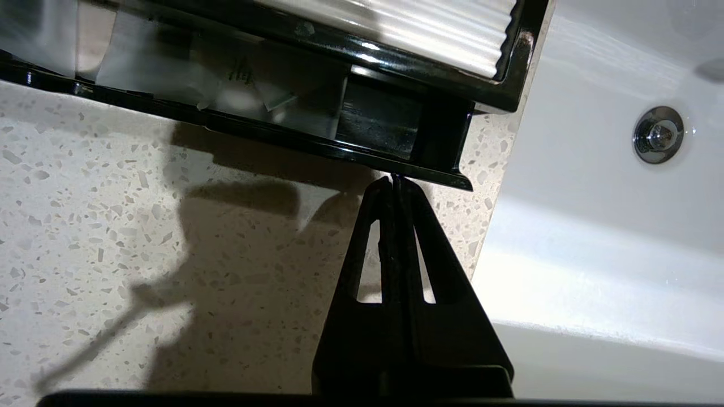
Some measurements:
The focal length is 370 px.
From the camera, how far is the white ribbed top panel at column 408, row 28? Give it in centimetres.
10.4 cm
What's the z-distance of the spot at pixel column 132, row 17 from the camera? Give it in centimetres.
12.9 cm
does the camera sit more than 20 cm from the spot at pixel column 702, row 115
Yes
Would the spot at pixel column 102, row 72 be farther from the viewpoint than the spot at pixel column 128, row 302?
No
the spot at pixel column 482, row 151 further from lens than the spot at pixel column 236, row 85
Yes
